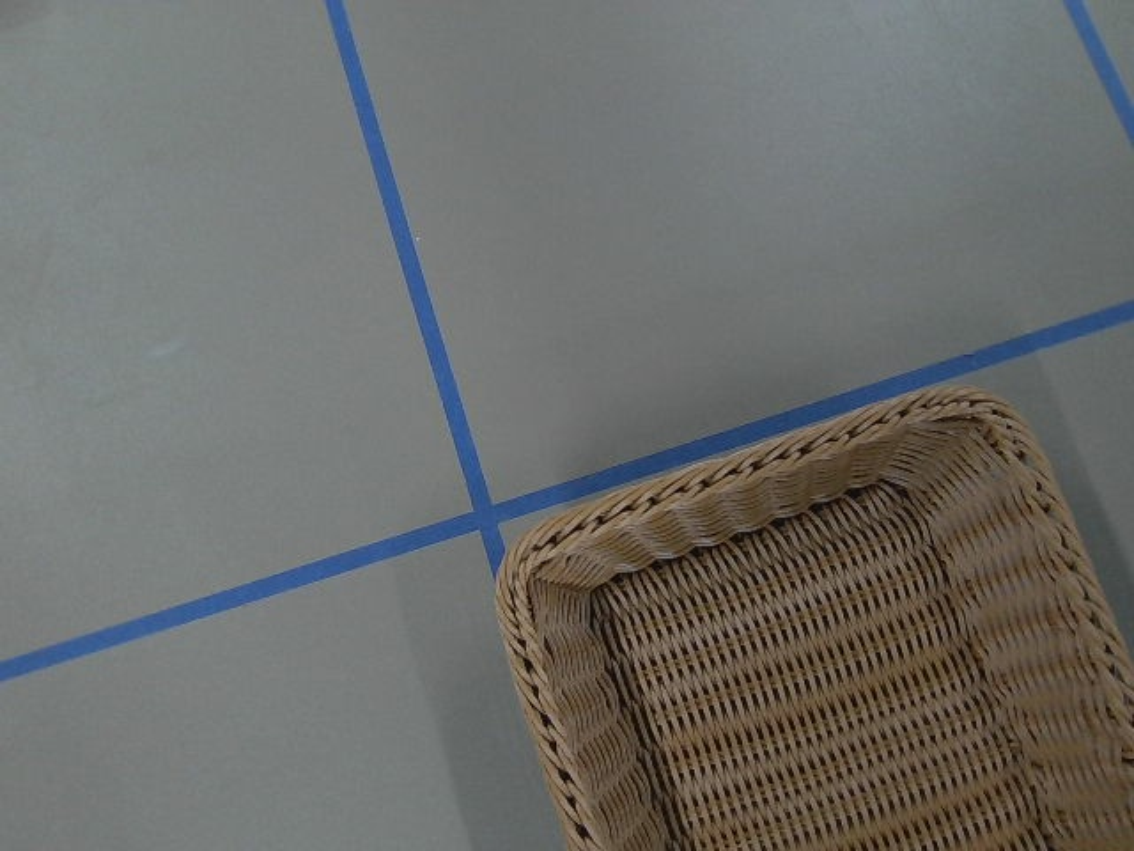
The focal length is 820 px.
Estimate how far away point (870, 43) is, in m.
0.47
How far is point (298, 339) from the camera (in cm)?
45.5
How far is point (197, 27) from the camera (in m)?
0.49
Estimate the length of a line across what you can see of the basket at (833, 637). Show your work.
True size ≈ 25.9 cm
Opposite edges: (500, 619), (1113, 619)
Size in the image = 1113 - 500 = 613 px
